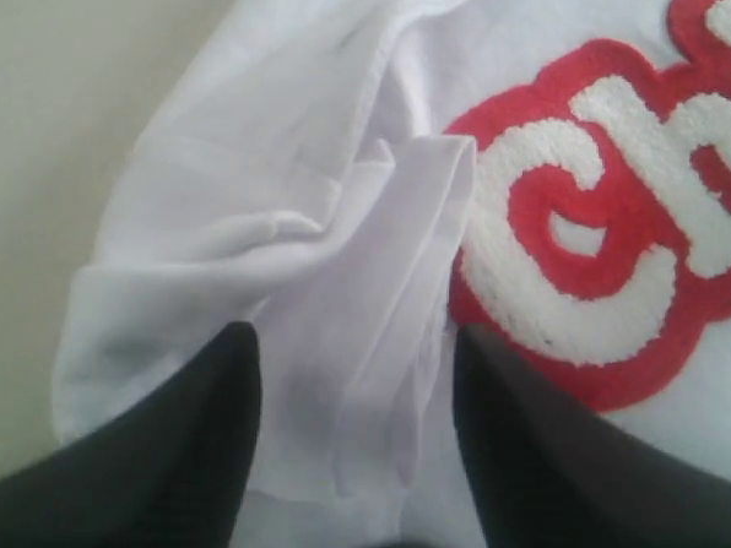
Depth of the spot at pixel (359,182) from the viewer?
~14.6 centimeters
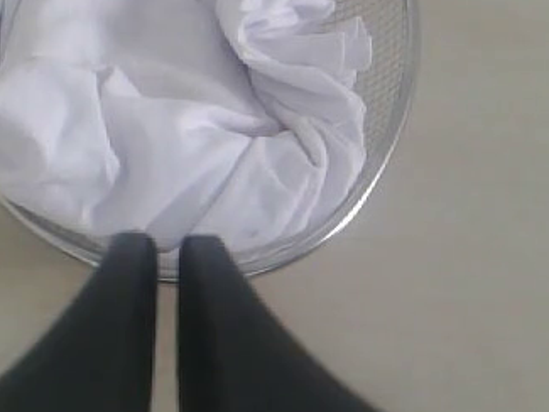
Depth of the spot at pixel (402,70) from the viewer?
~41.5 centimeters
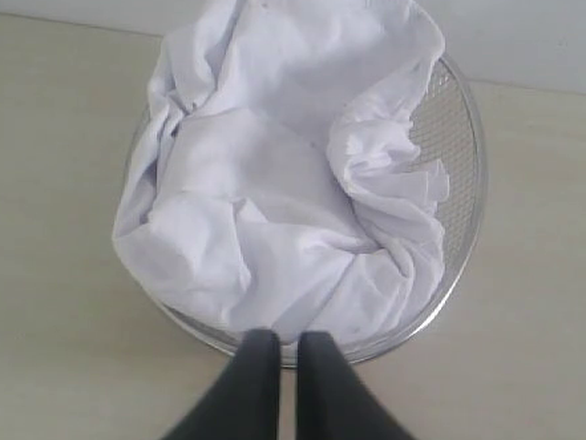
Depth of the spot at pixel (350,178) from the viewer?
~38.2 centimeters
